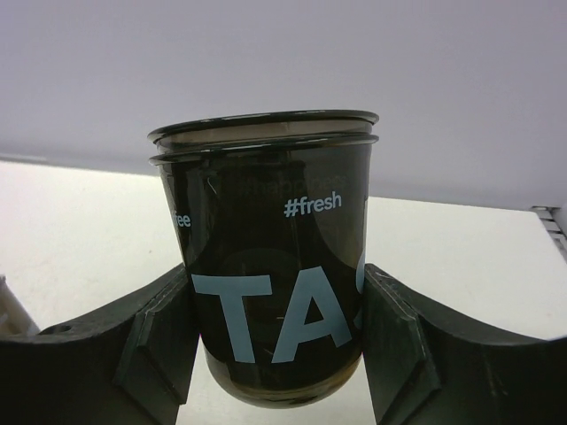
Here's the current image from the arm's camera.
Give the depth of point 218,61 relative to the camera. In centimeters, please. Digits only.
51.6
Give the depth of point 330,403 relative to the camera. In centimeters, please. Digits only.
36.7
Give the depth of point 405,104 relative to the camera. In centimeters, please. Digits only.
53.0
